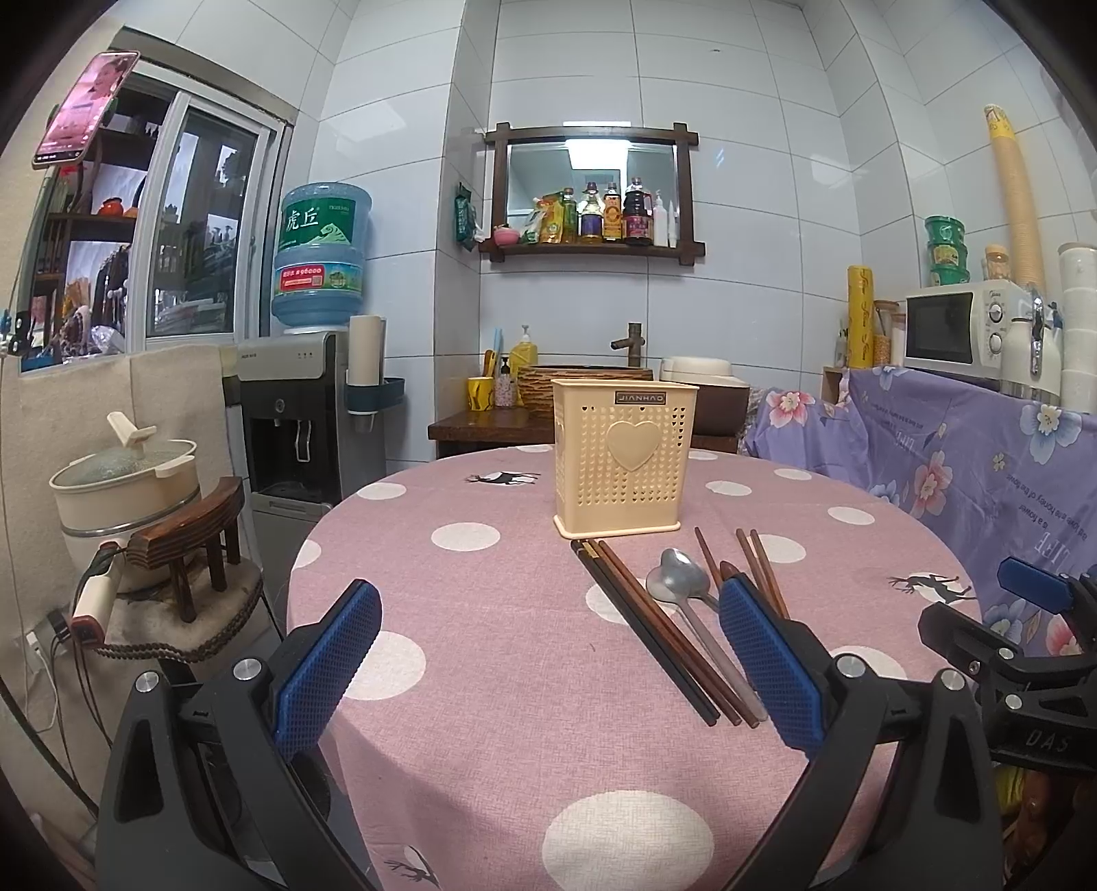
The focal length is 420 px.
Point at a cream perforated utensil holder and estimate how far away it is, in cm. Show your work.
Position in the image: (622, 434)
Edge pixels: (555, 459), (687, 459)
Apparent span = 687 - 555 = 132 px
Physical span: about 13.9 cm
Distance = focal length * physical span / apparent span = 420 * 13.9 / 132 = 44.2 cm
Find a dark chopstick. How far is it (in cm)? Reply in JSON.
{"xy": [710, 678], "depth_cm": 21.9}
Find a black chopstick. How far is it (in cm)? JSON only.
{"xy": [676, 672], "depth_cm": 22.8}
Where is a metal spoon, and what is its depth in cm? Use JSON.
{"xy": [676, 580], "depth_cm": 32.5}
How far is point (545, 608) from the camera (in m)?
0.304
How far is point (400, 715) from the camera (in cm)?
19.0
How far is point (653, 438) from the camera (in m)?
0.412
